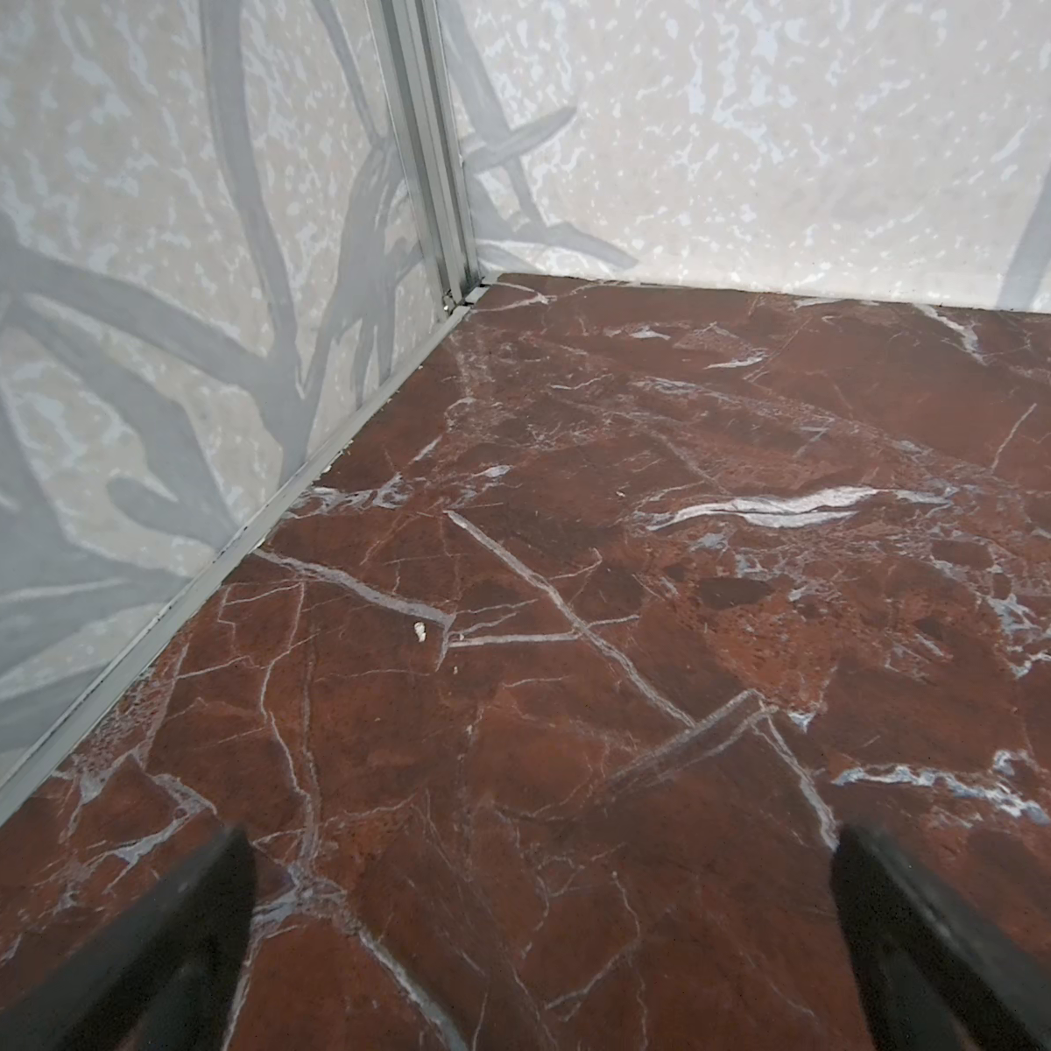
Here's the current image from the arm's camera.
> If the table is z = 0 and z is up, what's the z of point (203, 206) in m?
0.098m
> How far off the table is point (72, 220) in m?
0.115m
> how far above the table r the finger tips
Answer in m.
0.083m
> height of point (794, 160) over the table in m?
0.060m
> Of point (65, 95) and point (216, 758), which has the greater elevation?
point (65, 95)
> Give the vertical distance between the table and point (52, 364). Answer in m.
0.074m
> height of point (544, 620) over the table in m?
0.000m
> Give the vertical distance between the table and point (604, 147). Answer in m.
0.067m
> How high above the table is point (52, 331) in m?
0.084m
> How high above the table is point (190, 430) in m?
0.015m
